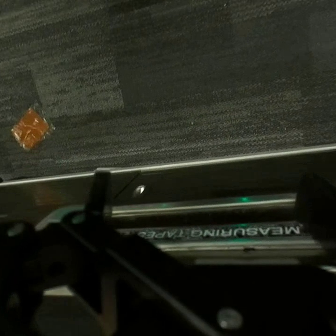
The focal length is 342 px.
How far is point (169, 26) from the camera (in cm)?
102.3
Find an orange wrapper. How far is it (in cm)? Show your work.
Position in the image: (30, 129)
Edges: (19, 120), (42, 141)
Apparent size = √((42 - 19)² + (141 - 120)²) = 31 px
Real size ≈ 11.5 cm
Depth = focal length · real size / apparent size = 342 · 11.5 / 31 = 126.9 cm
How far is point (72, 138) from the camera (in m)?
1.23
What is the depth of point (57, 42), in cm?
114.7
